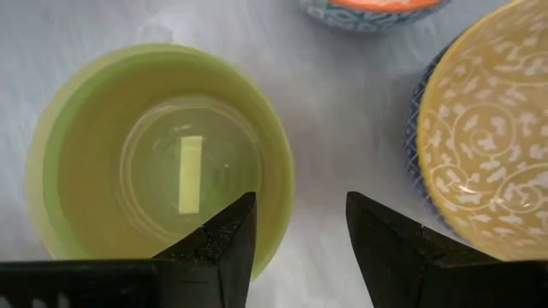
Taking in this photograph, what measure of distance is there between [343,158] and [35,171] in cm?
16.0

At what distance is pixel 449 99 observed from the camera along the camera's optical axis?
6.31 inches

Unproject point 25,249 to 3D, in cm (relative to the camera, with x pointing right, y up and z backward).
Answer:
(-17.0, -6.3, -18.5)

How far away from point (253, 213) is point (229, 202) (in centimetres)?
7.8

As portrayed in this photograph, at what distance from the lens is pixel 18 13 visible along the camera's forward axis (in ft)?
0.599

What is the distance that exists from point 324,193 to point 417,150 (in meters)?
0.071

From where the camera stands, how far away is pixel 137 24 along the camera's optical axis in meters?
0.179

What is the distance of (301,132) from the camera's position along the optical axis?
17.5 cm

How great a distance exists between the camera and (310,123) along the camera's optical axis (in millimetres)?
175

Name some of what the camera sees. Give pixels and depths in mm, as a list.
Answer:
- yellow-green bowl [158, 158]: 162 mm
- yellow patterned bowl [484, 141]: 162 mm

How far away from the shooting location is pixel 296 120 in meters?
0.175

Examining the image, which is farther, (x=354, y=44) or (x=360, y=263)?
(x=354, y=44)

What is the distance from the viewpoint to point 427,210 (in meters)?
0.173

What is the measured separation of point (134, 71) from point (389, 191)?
0.157 meters

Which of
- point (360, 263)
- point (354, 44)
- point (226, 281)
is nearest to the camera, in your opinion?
point (226, 281)

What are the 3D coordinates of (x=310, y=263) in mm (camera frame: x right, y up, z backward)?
(22, -69, -177)

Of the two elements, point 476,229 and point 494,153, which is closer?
point 476,229

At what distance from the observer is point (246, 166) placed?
166mm
